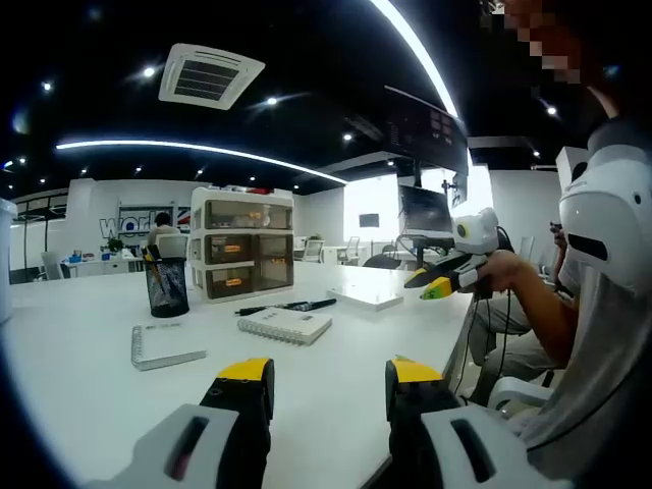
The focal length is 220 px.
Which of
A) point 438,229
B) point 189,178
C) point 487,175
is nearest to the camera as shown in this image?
point 438,229

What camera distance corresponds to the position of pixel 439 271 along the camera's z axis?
0.343 meters

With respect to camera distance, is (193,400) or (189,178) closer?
(193,400)

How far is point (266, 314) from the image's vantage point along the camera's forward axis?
1.009ft

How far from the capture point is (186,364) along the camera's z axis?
0.537 feet

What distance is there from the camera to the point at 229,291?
41.1cm

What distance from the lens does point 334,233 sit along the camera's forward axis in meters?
5.680

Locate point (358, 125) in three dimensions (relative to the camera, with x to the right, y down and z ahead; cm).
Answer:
(48.3, -230.0, 324.6)

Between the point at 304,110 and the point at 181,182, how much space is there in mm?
3813

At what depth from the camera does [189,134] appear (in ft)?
8.793

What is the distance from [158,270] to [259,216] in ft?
0.828

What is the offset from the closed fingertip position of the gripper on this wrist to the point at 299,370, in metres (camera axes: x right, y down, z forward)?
(-0.027, 0.057, 0.058)

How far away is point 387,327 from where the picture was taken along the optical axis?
0.286 metres

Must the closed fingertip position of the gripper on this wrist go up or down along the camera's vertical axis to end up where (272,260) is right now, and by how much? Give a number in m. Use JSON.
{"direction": "up", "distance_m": 0.043}

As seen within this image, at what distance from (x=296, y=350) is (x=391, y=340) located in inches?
4.50

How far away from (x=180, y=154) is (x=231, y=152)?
1.317 m

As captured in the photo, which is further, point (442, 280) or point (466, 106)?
point (466, 106)

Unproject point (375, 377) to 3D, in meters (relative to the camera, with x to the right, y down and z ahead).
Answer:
(0.040, 0.108, 0.169)

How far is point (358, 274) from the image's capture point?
2.463 ft

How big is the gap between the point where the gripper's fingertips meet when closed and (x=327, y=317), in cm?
18.3

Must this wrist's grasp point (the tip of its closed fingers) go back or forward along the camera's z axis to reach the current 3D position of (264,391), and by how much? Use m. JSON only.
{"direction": "back", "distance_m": 0.044}

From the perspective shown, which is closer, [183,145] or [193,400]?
[193,400]

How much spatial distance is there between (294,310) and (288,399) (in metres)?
0.214

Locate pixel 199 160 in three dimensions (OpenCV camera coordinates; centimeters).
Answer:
(-298.1, -219.2, 385.4)

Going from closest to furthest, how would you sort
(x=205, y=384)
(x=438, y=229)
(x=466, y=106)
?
(x=205, y=384) < (x=438, y=229) < (x=466, y=106)

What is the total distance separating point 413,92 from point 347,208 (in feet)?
11.920

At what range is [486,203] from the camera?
3469mm
